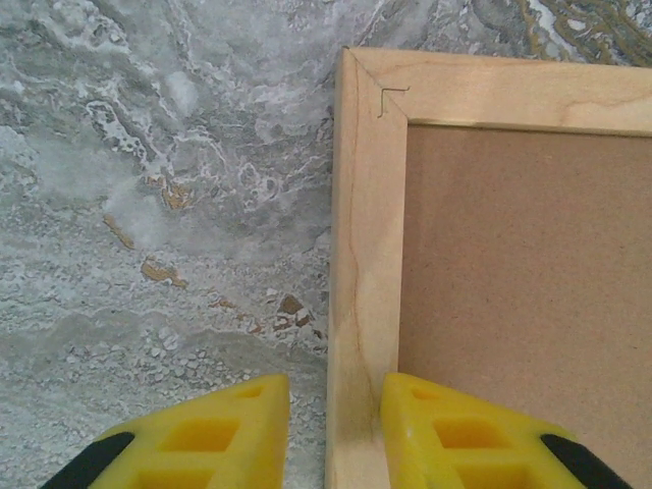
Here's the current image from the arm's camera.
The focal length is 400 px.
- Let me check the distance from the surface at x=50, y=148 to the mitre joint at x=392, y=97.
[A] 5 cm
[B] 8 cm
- B
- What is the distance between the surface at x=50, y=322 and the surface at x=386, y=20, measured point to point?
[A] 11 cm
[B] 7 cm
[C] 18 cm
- A
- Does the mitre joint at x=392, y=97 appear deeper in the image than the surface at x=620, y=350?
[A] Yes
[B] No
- B
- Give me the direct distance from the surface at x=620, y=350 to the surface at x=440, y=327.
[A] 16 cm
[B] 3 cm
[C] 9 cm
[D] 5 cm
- D
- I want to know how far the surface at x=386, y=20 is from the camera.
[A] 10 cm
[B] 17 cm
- A
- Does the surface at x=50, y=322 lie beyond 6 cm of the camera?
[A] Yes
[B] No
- A
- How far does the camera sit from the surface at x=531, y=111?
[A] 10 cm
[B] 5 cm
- A
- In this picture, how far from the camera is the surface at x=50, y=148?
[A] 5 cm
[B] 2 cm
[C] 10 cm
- C
